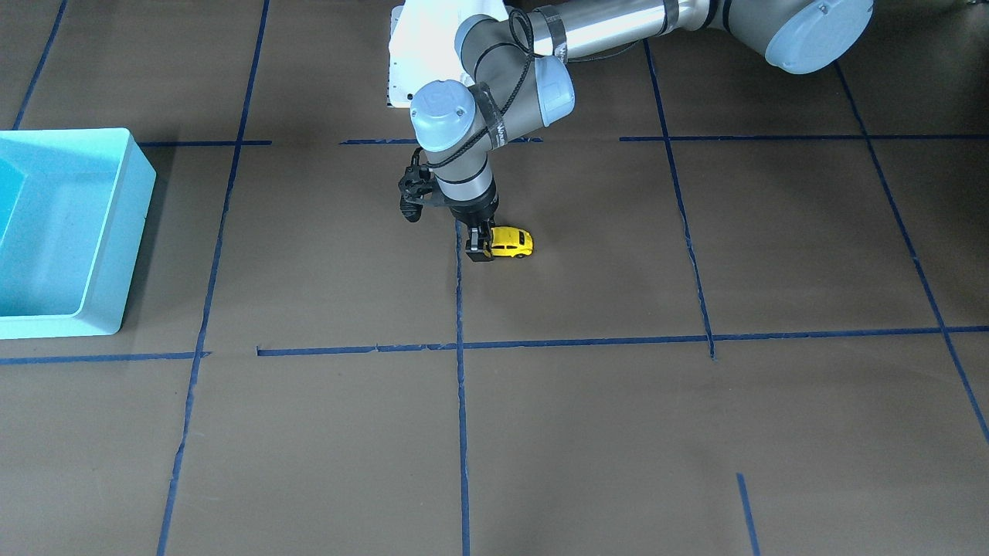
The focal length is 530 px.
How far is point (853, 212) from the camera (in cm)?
97.0
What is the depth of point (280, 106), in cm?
101.1
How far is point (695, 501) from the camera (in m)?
0.752
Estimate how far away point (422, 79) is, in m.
1.034
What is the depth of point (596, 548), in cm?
72.4
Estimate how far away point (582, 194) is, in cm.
96.2
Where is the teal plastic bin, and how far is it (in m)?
(75, 204), 0.901 m
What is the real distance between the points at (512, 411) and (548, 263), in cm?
25.5
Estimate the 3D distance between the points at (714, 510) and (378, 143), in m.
0.813
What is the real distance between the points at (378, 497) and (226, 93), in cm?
79.6
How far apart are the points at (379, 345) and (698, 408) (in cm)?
49.7
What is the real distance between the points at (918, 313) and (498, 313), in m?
0.701
